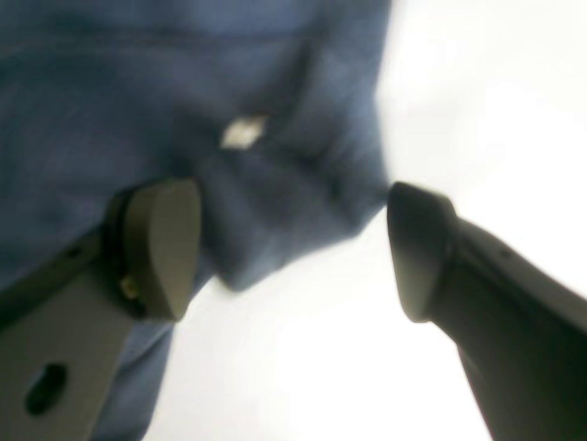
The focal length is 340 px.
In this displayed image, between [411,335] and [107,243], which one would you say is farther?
[411,335]

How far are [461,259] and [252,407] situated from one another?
0.179 metres

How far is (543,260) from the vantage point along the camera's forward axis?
0.785 feet

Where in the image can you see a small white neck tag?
[242, 133]

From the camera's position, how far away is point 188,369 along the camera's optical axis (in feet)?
0.656

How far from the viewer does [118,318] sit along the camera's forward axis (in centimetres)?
8.1

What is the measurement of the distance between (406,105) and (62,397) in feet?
0.771

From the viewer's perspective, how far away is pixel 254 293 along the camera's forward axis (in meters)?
0.208

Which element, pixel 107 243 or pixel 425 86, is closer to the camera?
pixel 107 243

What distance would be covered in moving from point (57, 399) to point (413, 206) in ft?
0.300

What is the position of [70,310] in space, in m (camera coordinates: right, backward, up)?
(-0.044, -0.066, -0.018)

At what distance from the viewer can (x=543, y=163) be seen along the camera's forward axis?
0.243 meters

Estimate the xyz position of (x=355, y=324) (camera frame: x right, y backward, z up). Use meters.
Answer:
(0.040, -0.217, -0.067)

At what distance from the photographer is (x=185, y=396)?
199 millimetres

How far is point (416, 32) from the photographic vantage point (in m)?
0.234

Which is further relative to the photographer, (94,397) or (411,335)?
(411,335)

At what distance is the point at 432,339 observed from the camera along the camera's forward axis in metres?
0.224
